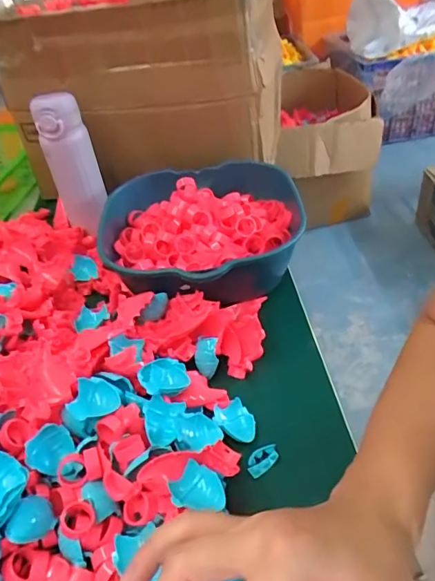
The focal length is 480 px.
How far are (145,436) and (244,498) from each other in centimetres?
10.0

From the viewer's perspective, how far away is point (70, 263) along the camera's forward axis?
674 mm

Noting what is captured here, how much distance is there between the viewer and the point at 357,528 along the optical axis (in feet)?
0.767

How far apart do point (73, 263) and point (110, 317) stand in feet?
0.532

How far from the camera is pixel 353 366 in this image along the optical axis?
1.395 meters

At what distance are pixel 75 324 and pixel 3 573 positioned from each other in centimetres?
25.9

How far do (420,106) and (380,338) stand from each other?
1.710m

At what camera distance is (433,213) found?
171.4 centimetres

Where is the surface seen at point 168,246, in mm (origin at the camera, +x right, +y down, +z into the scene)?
(-60, -53, 580)

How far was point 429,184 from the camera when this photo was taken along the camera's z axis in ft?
5.995

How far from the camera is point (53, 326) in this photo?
522 millimetres

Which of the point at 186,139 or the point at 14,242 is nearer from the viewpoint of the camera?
the point at 14,242

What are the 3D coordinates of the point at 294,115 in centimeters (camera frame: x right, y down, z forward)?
(32.0, -72.7, 199.3)

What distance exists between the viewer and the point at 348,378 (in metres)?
1.356

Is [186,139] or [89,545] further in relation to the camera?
[186,139]

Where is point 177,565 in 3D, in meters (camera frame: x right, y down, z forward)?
(-0.018, 0.123, 0.214)

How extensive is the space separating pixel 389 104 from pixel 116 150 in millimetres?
2042

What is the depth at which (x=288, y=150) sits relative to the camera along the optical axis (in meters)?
1.515

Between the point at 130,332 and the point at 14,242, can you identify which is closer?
the point at 130,332

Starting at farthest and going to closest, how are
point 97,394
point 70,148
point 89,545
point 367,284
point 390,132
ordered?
point 390,132
point 367,284
point 70,148
point 97,394
point 89,545

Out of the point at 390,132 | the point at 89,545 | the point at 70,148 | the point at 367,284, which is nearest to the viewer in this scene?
the point at 89,545

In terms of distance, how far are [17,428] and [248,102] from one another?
0.553 meters

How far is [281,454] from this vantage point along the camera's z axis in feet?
1.454
